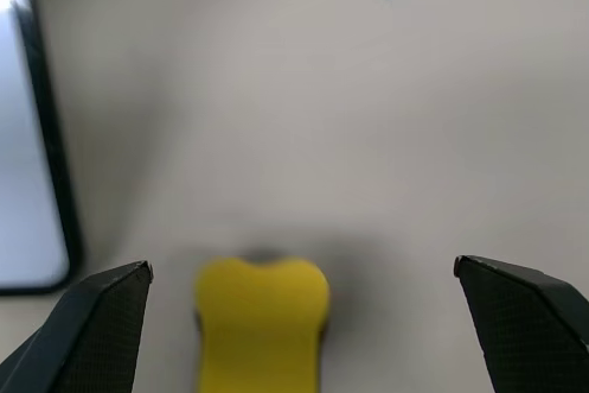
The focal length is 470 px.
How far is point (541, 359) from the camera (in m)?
0.073
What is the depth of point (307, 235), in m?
0.130
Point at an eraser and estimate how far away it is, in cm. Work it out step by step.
Location: (260, 391)
Opposite edges: (197, 386), (318, 390)
Apparent span = sqrt((318 - 197)**2 + (390 - 386)**2) = 121 px
Physical span ~ 2.9 cm
Depth = focal length * physical span / apparent span = 470 * 2.9 / 121 = 11.3 cm
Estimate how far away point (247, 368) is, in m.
0.114
